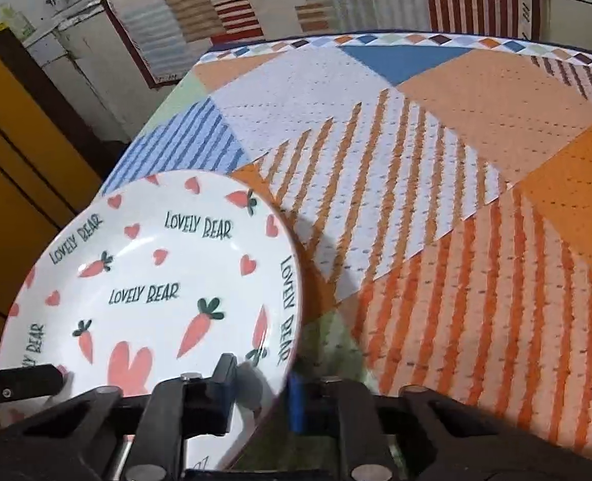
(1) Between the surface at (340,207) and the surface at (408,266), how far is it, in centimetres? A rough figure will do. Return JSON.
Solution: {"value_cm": 5}
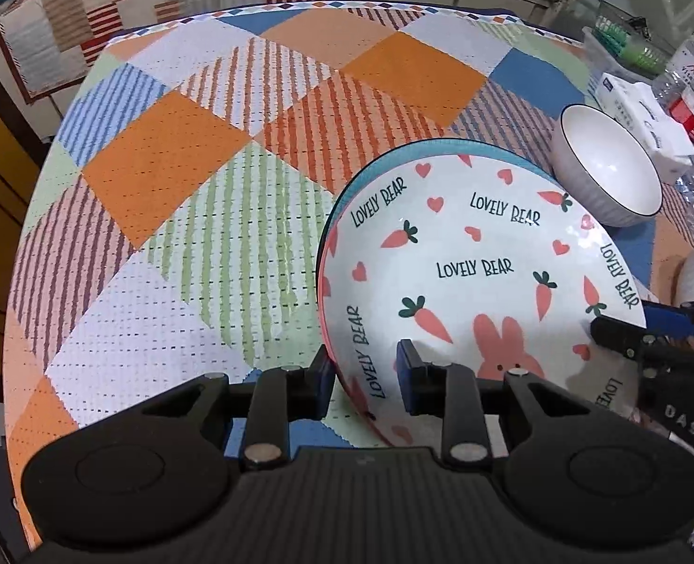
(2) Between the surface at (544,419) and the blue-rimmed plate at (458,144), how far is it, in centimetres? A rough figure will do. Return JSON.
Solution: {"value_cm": 18}
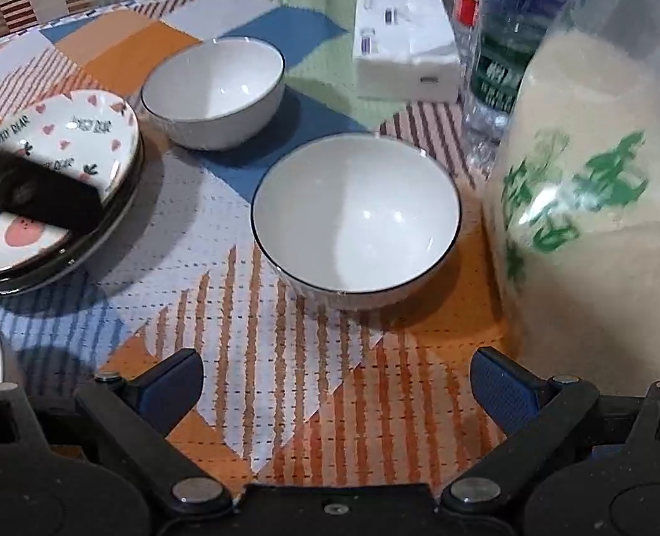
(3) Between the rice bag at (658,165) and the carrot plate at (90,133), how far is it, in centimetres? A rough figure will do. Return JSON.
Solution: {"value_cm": 42}
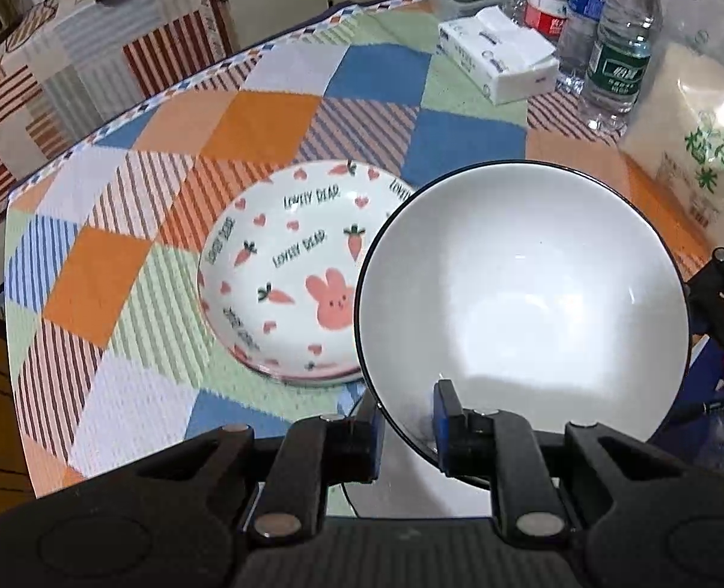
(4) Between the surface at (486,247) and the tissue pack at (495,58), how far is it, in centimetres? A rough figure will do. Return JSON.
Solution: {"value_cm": 39}
